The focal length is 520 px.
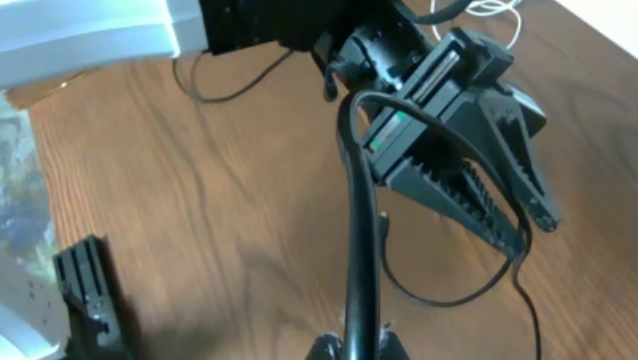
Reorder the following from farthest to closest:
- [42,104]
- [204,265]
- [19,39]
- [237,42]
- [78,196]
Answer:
1. [42,104]
2. [78,196]
3. [204,265]
4. [237,42]
5. [19,39]

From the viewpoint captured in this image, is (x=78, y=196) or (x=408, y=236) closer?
(x=408, y=236)

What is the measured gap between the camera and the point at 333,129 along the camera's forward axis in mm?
724

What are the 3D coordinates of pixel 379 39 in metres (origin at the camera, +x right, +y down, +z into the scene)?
(0.035, -0.080, 0.293)

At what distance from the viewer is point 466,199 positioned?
287mm

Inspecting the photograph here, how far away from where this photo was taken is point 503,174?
0.829ft

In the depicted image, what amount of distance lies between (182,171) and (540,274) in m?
0.494

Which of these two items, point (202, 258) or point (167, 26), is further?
point (202, 258)

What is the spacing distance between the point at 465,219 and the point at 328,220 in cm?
37.8

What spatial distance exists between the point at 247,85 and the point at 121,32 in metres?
0.572

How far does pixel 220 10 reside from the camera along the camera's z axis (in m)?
0.257

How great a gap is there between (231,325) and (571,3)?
64.4cm

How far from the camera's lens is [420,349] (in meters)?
0.532

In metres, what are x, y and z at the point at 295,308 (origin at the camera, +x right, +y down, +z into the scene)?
(-0.027, 0.147, 0.592)

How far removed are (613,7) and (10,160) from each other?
1.036 m

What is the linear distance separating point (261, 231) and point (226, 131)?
0.187m

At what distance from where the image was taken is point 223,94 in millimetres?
817

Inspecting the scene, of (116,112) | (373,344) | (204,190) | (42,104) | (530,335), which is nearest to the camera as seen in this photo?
(373,344)

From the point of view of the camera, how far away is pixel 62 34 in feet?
0.788

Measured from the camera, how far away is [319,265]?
615 millimetres

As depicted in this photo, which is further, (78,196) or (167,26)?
(78,196)

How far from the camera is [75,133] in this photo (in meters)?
0.851

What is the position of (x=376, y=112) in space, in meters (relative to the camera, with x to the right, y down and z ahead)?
(0.033, -0.038, 0.295)
